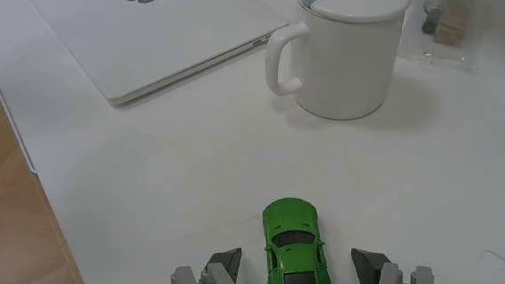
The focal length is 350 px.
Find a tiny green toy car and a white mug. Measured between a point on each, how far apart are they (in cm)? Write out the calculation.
Tiny green toy car: pixel (295, 253), depth ~ 21.0 cm
White mug: pixel (344, 51), depth ~ 26.1 cm
Offset in the image plane ~ 14.6 cm
Depth offset = 26.1 - 21.0 = 5.1 cm
Total distance = sqrt(offset in the image plane**2 + depth offset**2) = sqrt(14.6**2 + 5.1**2) = 15.5 cm
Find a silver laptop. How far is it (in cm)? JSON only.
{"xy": [142, 25], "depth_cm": 38.7}
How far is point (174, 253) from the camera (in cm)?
23.8
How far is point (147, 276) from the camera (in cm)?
22.8
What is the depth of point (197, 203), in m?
0.26
